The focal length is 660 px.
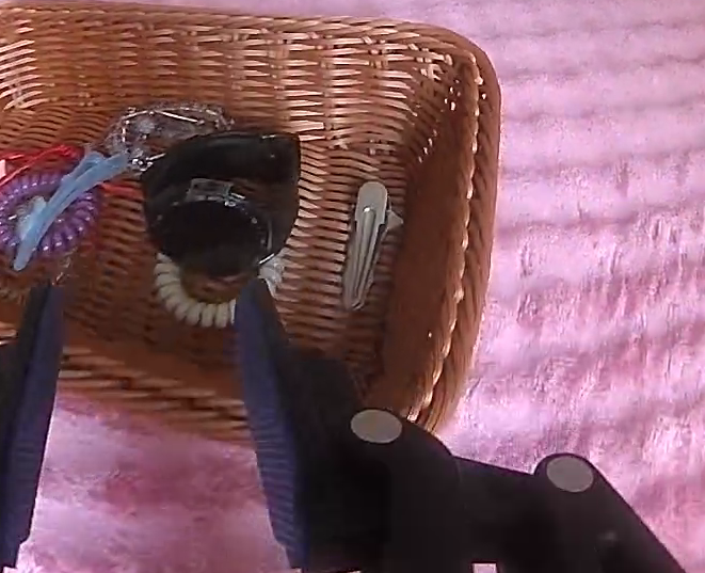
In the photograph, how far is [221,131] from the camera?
0.914 feet

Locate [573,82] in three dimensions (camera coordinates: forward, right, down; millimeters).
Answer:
(345, 130, -105)

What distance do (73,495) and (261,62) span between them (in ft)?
0.693

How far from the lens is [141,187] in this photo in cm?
26.2

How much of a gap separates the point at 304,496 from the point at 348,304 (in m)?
0.193

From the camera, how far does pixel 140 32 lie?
0.976ft

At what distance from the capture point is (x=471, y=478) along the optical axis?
0.088 meters

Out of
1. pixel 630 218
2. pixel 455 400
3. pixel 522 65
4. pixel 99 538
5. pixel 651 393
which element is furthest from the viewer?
pixel 522 65

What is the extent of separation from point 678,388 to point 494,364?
86 millimetres

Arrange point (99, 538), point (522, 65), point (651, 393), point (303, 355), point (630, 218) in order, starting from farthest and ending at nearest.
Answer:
point (522, 65) > point (630, 218) > point (651, 393) > point (99, 538) > point (303, 355)

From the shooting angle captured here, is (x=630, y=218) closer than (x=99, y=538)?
No

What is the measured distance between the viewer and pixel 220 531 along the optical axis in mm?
231

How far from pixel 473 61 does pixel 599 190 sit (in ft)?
0.319

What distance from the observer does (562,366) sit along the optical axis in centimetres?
26.5

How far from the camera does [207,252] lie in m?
0.252

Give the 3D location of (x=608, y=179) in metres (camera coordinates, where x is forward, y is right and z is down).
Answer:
(0.313, 0.132, -0.046)

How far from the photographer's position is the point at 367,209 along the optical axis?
10.99 inches

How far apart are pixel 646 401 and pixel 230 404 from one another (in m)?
0.172

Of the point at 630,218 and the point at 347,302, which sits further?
the point at 630,218

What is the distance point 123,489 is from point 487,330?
157mm

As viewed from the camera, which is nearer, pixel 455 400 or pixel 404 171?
pixel 455 400

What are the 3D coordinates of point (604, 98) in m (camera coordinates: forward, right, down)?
(0.340, 0.146, -0.093)

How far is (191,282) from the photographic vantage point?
0.261m
